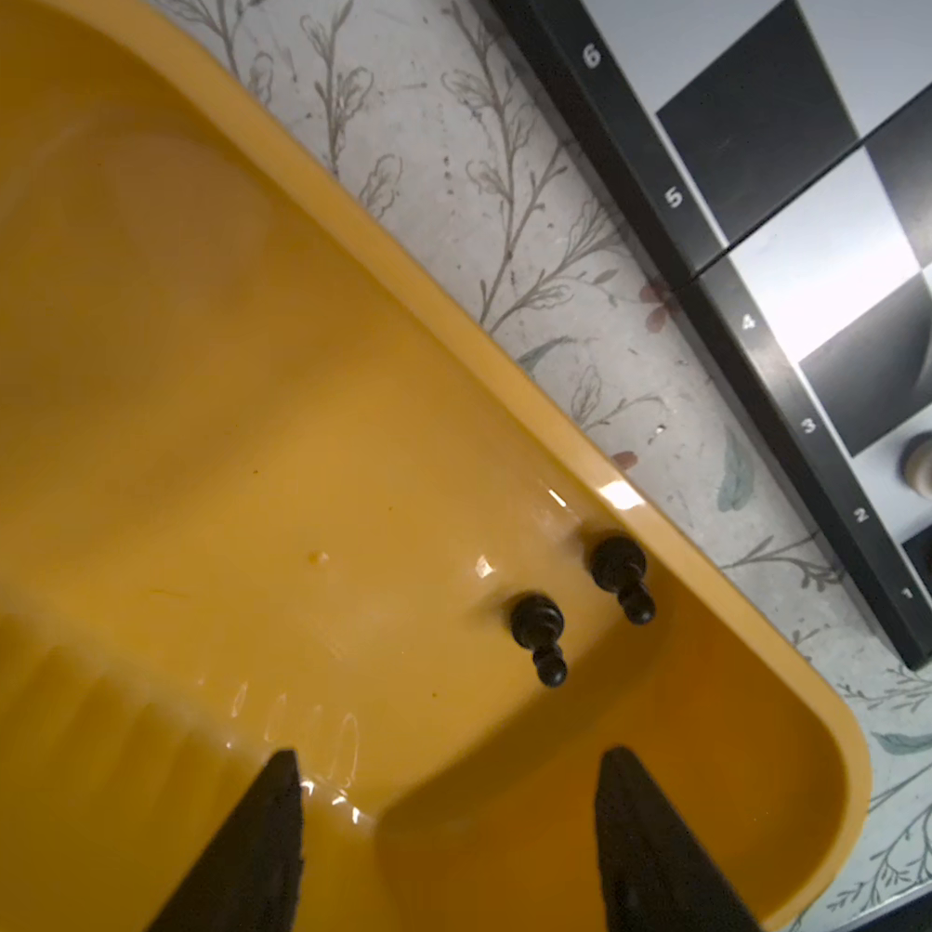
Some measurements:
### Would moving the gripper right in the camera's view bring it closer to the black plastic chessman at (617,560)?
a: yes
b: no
a: yes

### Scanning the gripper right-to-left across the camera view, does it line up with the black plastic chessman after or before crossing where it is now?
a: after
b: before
b: before

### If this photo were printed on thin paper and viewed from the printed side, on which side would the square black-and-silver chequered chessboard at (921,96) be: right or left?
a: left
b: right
b: right

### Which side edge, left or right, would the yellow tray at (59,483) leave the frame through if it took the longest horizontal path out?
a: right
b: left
a: right

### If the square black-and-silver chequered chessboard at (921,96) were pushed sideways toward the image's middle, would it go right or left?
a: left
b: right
a: left

